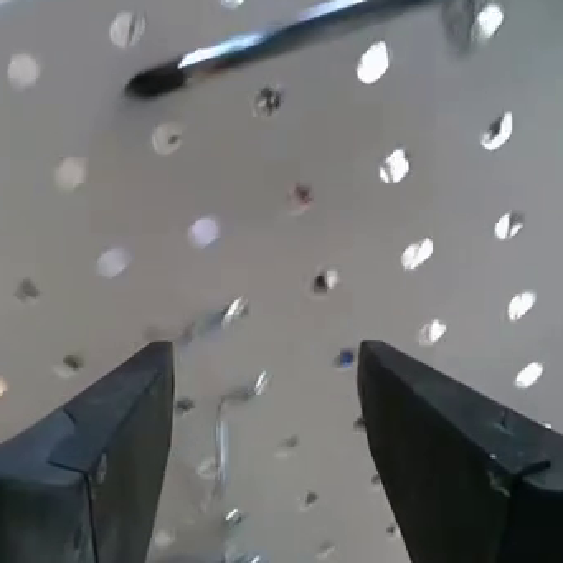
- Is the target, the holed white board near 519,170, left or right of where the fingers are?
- Right
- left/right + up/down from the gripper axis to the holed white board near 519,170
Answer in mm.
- Right by 67 millimeters / up by 33 millimeters
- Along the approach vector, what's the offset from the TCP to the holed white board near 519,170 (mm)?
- 44 millimeters
